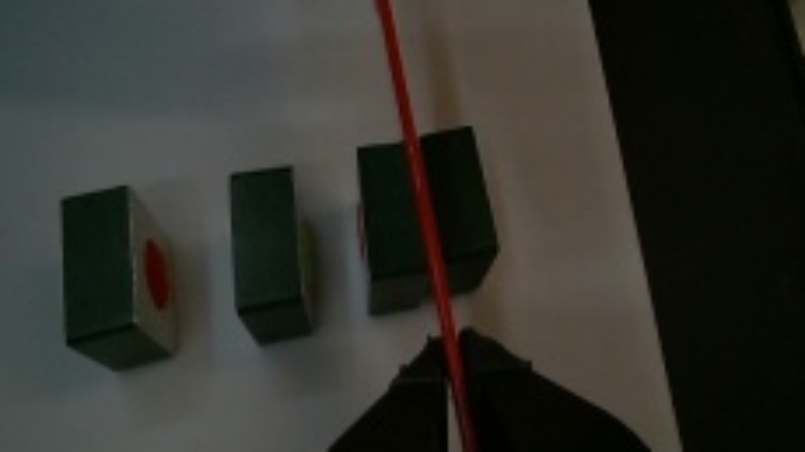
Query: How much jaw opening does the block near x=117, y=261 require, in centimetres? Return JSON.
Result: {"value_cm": 3.4}
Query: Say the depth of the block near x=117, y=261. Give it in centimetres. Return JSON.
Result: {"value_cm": 16.3}
